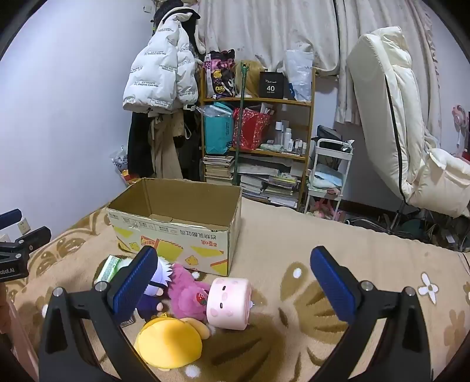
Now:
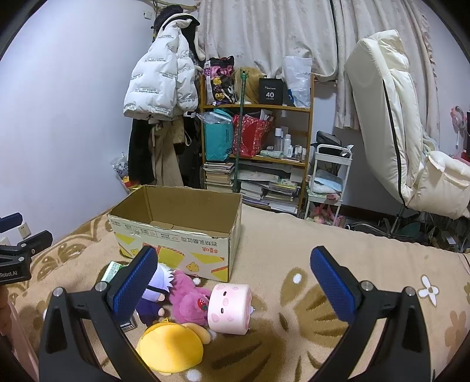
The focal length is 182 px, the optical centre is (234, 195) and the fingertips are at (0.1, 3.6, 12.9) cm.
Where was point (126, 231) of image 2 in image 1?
[124, 224]
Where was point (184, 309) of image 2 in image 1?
[183, 304]
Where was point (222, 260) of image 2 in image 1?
[221, 254]
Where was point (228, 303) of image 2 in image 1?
[227, 297]
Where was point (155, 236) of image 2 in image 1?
[153, 229]
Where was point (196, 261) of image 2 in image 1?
[195, 254]
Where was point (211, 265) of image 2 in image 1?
[211, 259]
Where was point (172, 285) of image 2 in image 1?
[170, 279]
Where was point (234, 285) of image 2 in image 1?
[234, 279]
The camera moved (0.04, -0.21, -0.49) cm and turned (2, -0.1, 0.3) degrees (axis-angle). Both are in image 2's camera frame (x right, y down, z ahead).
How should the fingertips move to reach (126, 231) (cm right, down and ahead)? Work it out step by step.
Same point in image 1: (124, 224)
Lens distortion: too large to triangulate
Depth ≈ 28.8 cm
Right of the camera ≈ -19.9 cm
Down from the camera ≈ 6.7 cm
From the fingertips = (right, down, depth) − fingertips = (-19.9, 6.7, 28.8) − (0.1, 3.6, 12.9) = (-20.0, 3.1, 15.9) cm
Is that point where the fingertips would close? no
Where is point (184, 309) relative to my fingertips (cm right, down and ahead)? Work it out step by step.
Same point in image 1: (183, 304)
Lens distortion: too large to triangulate
Depth ≈ 21.9 cm
Right of the camera ≈ -7.3 cm
Down from the camera ≈ 16.7 cm
From the fingertips = (right, down, depth) − fingertips = (-7.3, 16.7, 21.9) − (0.1, 3.6, 12.9) = (-7.4, 13.1, 9.0) cm
Is that point where the fingertips would close? no
